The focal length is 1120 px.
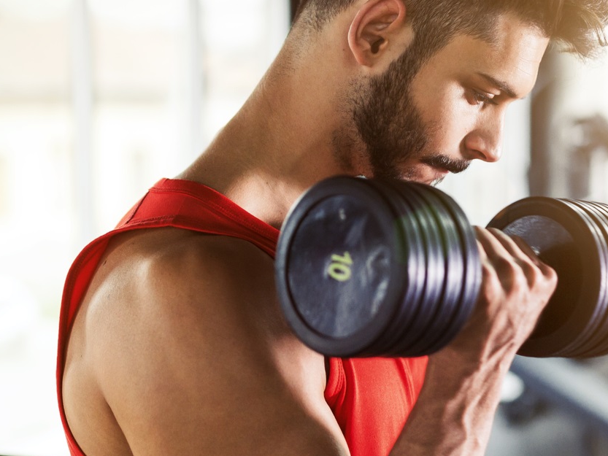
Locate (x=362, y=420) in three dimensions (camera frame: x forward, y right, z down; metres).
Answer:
(0.81, 0.04, 0.14)

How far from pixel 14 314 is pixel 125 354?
2.41 meters

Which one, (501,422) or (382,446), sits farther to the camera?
(501,422)

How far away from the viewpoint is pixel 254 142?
2.97ft

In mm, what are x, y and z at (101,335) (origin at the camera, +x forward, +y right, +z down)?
(737, -135, 72)

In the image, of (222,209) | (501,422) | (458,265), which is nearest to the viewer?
(458,265)

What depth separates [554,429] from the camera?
4.76m

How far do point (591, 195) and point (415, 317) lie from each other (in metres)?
5.93

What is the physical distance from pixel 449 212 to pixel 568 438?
4191mm

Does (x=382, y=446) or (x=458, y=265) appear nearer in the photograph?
(x=458, y=265)

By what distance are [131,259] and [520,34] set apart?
35 centimetres

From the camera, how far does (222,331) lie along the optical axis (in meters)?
0.70

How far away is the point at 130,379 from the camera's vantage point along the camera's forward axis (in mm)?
708

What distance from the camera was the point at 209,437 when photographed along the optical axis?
681 mm

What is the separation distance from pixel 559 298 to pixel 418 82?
194 millimetres

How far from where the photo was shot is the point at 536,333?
2.70 feet

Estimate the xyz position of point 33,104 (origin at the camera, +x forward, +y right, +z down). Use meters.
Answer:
(2.93, -0.70, -0.32)

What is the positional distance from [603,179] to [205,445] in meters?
7.72

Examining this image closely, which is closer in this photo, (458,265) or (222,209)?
(458,265)

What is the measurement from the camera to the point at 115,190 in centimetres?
331

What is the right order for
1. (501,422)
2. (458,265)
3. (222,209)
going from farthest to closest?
1. (501,422)
2. (222,209)
3. (458,265)

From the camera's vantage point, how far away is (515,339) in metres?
0.72

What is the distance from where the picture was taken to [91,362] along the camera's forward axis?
2.45 ft
